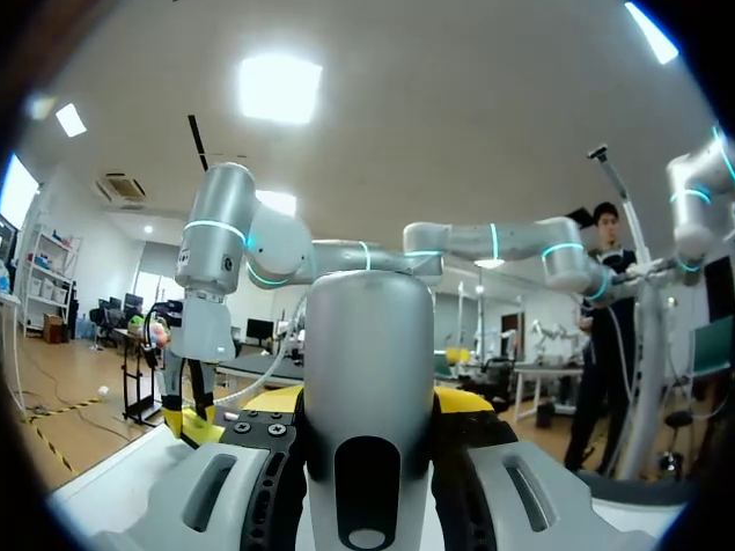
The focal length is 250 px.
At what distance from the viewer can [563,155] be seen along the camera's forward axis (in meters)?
1.559

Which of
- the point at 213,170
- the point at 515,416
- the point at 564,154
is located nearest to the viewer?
the point at 213,170

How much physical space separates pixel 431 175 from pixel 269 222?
7.801ft

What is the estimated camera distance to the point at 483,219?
9.734 ft

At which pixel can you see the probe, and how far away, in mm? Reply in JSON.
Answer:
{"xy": [367, 380], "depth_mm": 72}

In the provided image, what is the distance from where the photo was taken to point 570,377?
7.763ft

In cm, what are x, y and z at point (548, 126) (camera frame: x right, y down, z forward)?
(148.5, -126.4, 133.5)

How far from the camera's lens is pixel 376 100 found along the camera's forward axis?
60.03 inches

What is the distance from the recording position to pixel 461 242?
1.882ft

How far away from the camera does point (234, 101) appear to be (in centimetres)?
141.6

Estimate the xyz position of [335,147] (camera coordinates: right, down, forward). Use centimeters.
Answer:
(-31.0, -121.2, 208.4)

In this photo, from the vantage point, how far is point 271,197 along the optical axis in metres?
2.915

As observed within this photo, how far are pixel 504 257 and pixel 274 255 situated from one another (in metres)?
0.526

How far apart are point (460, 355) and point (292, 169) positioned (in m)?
4.262

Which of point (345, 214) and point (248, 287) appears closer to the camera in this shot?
point (345, 214)

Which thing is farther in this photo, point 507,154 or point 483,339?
point 483,339

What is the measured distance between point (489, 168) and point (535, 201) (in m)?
0.904

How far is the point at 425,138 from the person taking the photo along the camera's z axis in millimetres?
1868
